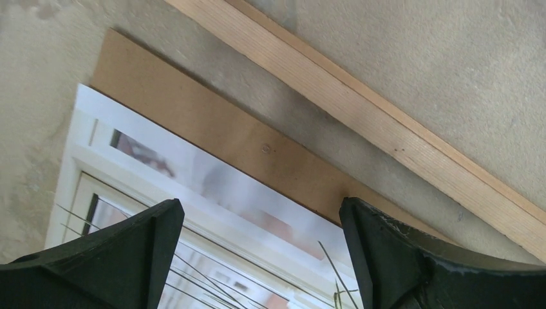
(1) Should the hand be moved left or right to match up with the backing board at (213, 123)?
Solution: left
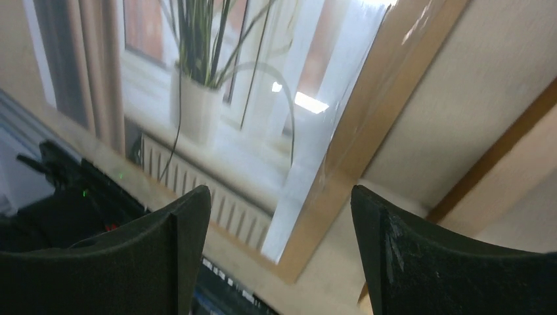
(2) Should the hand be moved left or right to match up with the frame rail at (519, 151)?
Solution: right
